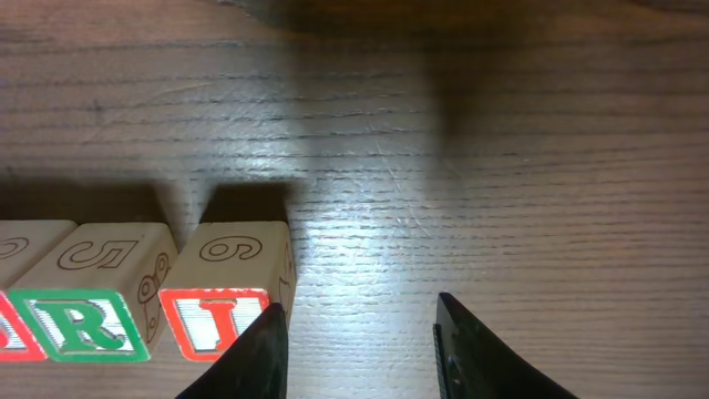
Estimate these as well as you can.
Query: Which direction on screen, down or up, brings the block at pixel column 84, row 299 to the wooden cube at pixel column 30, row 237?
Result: up
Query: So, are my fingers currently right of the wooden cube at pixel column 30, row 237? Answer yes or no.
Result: yes
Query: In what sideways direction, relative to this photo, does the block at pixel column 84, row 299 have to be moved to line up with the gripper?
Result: right
